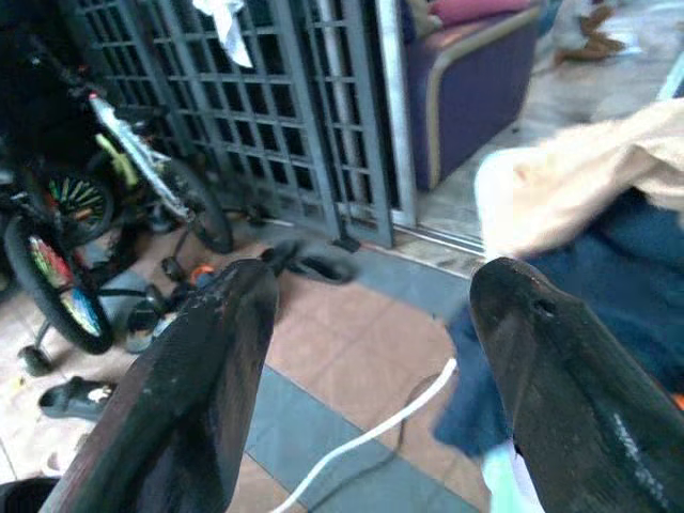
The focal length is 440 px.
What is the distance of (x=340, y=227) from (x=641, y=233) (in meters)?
1.17

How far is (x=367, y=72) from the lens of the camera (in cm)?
107.9

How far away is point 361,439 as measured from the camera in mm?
918

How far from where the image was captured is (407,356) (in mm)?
1050

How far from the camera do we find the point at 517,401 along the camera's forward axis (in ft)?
0.27

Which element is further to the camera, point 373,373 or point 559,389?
point 373,373

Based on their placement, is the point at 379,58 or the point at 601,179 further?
the point at 379,58

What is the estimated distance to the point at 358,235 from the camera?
1416 mm

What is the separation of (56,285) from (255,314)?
135.4cm

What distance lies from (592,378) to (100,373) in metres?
1.35

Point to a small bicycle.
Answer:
(64,246)

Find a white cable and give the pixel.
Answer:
(382, 426)

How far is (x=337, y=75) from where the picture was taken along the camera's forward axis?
1.16 m

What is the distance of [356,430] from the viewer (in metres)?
0.93

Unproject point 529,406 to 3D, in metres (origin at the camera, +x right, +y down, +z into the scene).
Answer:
(0.033, 0.027, 0.077)

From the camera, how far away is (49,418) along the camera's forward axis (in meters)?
1.09

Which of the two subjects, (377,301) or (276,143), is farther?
(276,143)

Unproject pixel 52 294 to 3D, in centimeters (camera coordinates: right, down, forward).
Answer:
(-70.5, 9.6, 103.1)

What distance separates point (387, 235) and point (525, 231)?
0.99 m
